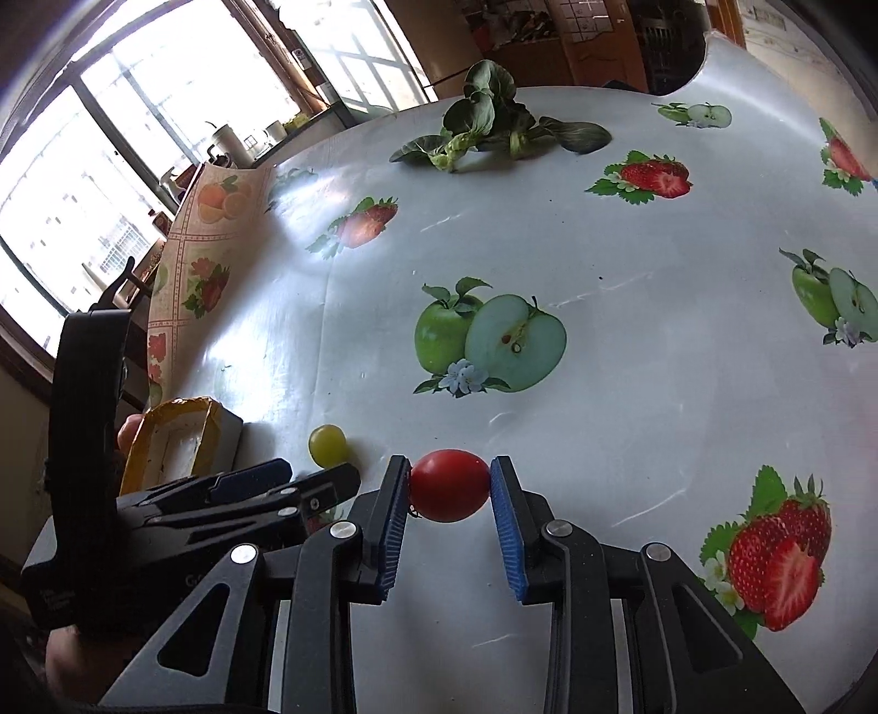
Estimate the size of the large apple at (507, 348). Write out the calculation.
True span ≈ 4.8 cm
Edges: (487, 371), (542, 310)
Apparent span = √((542 − 487)² + (371 − 310)²) = 82 px
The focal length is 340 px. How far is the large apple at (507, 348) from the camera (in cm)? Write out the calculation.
Depth = focal length × true span / apparent span = 340 × 4.8 / 82 = 19.9 cm
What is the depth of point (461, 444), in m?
0.172
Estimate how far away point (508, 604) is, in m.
0.120
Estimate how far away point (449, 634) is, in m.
0.121
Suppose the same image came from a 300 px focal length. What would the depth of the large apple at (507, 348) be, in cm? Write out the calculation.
Depth = focal length × true span / apparent span = 300 × 4.8 / 82 = 17.6 cm
